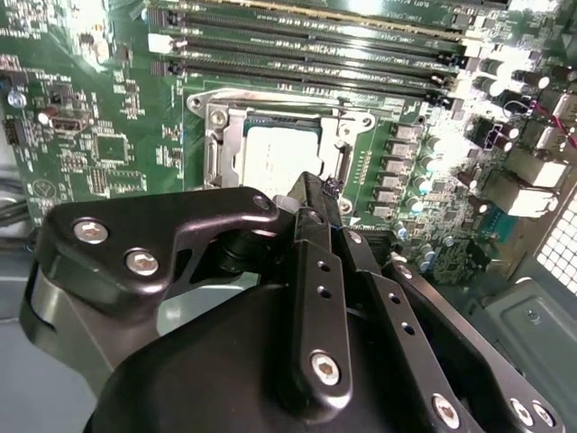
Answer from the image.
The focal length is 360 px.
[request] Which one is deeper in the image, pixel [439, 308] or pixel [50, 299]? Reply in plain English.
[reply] Between pixel [50, 299] and pixel [439, 308], the one lying at greater depth is pixel [439, 308].
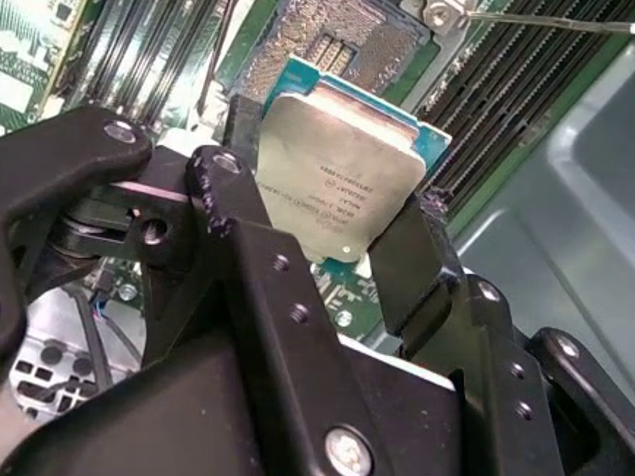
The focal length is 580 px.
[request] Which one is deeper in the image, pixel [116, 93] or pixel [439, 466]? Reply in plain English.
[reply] Between pixel [439, 466] and pixel [116, 93], the one lying at greater depth is pixel [116, 93].
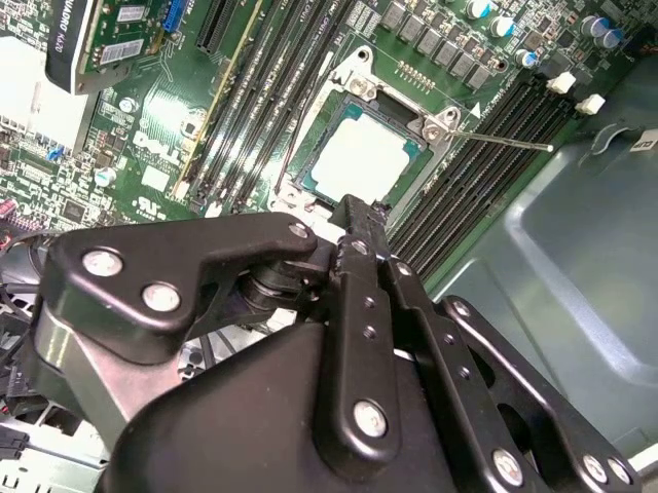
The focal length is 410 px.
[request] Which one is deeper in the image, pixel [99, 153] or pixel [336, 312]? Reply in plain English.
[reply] Between pixel [336, 312] and pixel [99, 153], the one lying at greater depth is pixel [99, 153].
